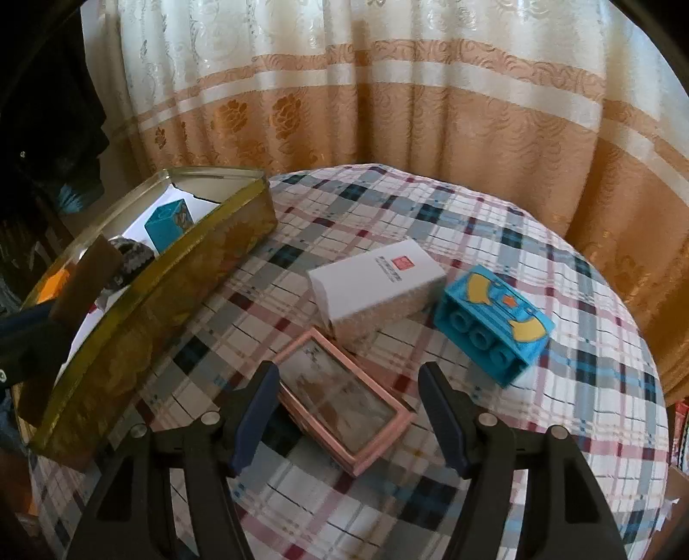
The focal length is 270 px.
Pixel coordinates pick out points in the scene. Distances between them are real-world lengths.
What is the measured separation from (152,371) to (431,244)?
9.35 inches

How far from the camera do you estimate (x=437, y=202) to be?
0.24 m

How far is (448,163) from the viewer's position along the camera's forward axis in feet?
0.96

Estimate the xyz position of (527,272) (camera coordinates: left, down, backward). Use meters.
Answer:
(-0.146, -0.019, -0.178)

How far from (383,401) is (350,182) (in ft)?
0.77

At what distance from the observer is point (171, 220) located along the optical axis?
17.2 cm

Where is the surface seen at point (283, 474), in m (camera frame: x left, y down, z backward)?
(0.031, 0.088, -0.107)

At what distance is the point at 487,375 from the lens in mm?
133

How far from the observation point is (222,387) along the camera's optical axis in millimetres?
139

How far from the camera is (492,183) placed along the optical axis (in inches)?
10.84

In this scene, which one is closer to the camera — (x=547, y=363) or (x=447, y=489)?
(x=447, y=489)

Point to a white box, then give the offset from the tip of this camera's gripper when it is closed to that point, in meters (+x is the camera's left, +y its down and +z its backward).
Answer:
(374, 282), offset (-0.015, -0.044, -0.023)

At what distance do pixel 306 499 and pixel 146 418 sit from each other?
0.11m

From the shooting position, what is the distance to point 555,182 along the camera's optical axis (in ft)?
0.68

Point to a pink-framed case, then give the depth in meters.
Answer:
[344,398], 0.117 meters

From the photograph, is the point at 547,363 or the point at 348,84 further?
the point at 348,84

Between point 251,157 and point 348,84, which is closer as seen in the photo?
point 348,84

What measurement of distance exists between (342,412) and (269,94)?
44.8cm

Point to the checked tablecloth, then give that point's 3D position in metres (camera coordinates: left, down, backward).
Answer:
(560, 387), at (-0.133, 0.057, -0.118)

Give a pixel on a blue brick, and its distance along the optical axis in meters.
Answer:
(495, 323), 0.121 meters

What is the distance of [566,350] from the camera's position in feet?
0.43
